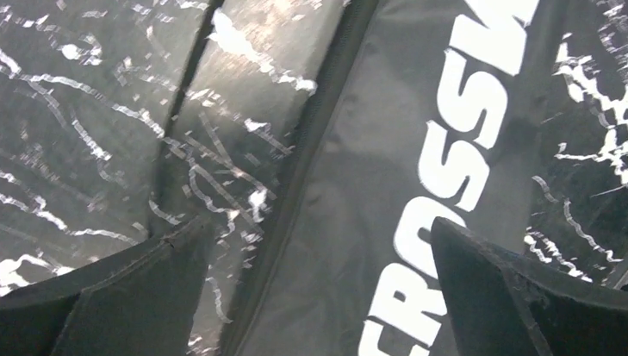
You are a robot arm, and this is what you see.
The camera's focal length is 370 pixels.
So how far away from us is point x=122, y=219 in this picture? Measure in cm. 22.9 centimeters.
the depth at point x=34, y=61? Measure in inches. 8.0 inches.
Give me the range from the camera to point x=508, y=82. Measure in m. 0.252 meters.
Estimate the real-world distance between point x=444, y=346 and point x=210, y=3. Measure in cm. 29.6 centimeters.
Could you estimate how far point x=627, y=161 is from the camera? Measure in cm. 28.6 centimeters.
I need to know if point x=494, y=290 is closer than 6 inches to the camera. Yep.
